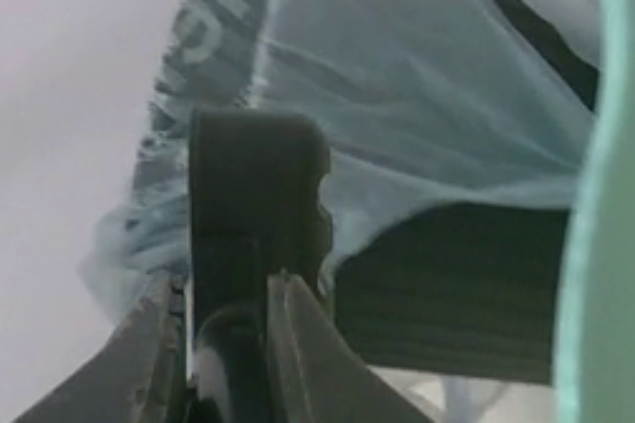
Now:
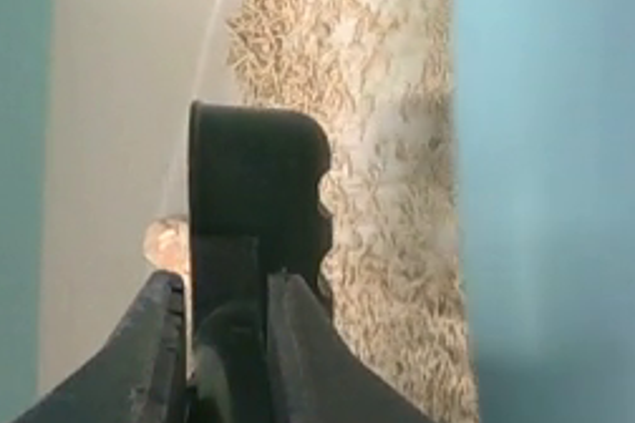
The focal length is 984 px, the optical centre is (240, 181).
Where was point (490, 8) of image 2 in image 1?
out of view
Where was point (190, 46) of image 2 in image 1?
out of view
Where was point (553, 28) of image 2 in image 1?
out of view
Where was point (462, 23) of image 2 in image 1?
out of view
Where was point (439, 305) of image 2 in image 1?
out of view
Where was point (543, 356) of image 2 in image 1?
out of view
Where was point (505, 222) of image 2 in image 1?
out of view
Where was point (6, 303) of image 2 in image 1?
out of view
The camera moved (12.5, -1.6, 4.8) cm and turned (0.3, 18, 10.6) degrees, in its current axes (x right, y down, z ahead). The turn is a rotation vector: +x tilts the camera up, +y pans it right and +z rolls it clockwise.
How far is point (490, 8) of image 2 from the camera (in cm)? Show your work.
In image 1: out of view, so can't triangulate
Depth by eye ≈ 10.6 cm
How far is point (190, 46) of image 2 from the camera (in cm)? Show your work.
In image 1: out of view, so can't triangulate
Depth by eye ≈ 41.2 cm
